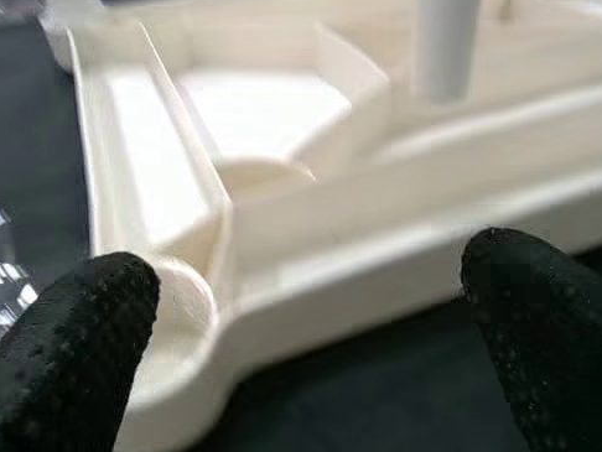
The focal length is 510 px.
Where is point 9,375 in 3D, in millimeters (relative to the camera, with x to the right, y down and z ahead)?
(-35, 18, 59)

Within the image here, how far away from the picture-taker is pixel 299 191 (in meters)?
0.179

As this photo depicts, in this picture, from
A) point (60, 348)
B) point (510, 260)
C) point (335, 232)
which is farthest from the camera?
point (335, 232)

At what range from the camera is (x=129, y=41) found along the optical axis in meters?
0.345

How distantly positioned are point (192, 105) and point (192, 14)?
8.5 cm

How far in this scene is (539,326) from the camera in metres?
0.078

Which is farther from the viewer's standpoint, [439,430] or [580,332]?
[439,430]

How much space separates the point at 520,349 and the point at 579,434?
0.016m

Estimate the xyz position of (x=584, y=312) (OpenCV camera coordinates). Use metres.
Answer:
(0.039, 0.012, 0.070)

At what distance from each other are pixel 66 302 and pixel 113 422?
0.067 ft

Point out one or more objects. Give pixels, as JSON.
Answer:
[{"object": "empty corner socket", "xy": [167, 354]}]

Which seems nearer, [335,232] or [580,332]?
[580,332]

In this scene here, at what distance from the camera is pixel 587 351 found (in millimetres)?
68

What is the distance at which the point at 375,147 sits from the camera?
0.246 meters

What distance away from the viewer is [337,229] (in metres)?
0.190

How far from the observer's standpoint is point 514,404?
0.084 m

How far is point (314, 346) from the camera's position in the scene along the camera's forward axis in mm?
172

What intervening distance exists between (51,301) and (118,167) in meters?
0.178
